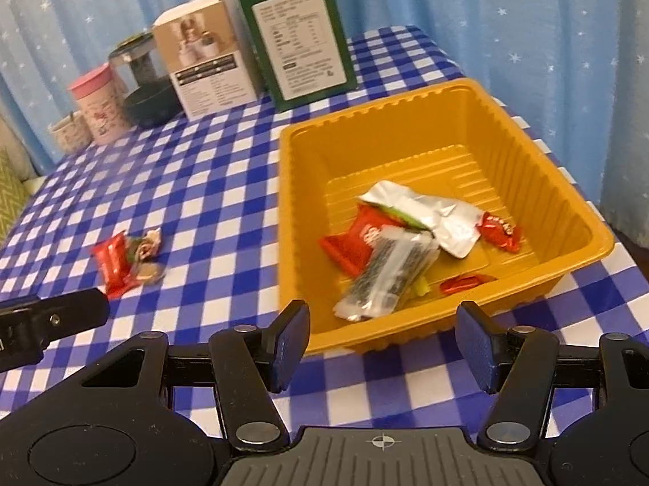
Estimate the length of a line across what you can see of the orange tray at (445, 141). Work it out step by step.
Physical size ≈ 21.6 cm
Edges: (279, 254), (559, 170)
Apparent size = √((559 − 279)² + (254 − 170)²) = 292 px
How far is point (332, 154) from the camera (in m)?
0.452
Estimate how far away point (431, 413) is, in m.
0.254
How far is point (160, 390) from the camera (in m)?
0.066
